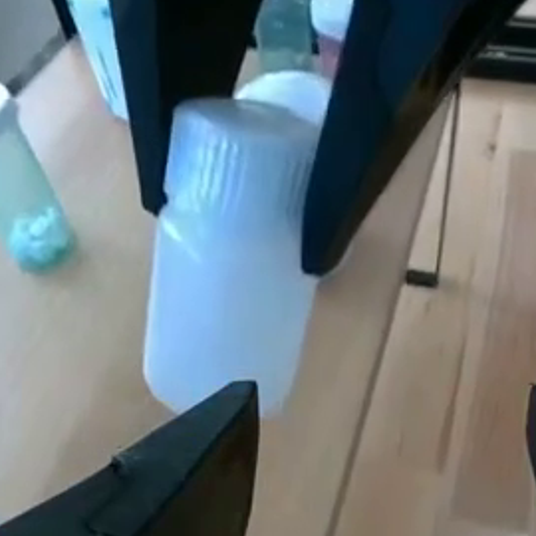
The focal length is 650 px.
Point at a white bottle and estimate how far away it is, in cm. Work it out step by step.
Pixel: (231, 286)
Endpoints: (156, 250), (298, 265)
Apparent span = √((298 - 156)² + (265 - 250)²) = 143 px
Actual span ≈ 2.7 cm
Distance from the camera = focal length · actual span / apparent span = 650 · 2.7 / 143 = 12.3 cm
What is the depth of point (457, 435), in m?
0.341
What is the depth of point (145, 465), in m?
0.074
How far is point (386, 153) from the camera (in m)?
0.109
